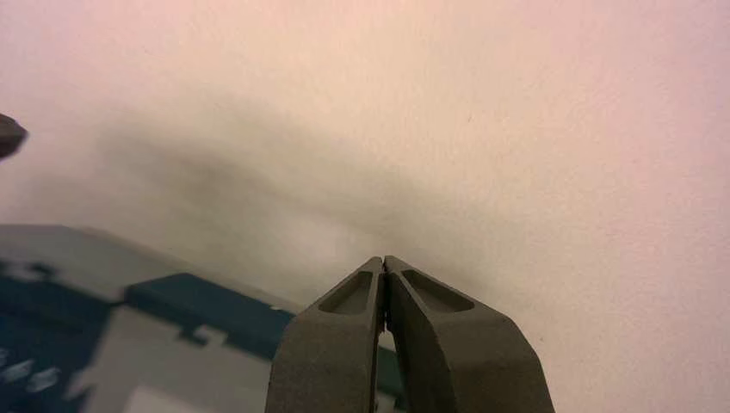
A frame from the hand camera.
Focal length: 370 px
(1) Could you estimate how far the point at (514,84) is from the camera (centimetres)?
Solution: 29.3
(2) Could you estimate how far the point at (613,254) is from the camera (centimetres)?
Solution: 28.3
(3) Could you estimate how far the point at (614,353) is from the camera (centimetres)?
Solution: 27.8
(4) Could you estimate how far the point at (497,144) is from the camera (centimetres)?
Solution: 28.9
(5) Could you estimate how far the point at (289,84) is from the camera (centimetres)?
Solution: 29.2
(6) Could you estimate how far the point at (216,101) is from the camera (centimetres)?
Solution: 29.1
(7) I'd like the distance from the camera to the point at (43,75). Report lengths in centimetres.
Solution: 29.3
(8) I need the actual distance from the point at (613,254) to the point at (216,101), not the on-screen one. Report lengths in centimetres.
Solution: 33.5
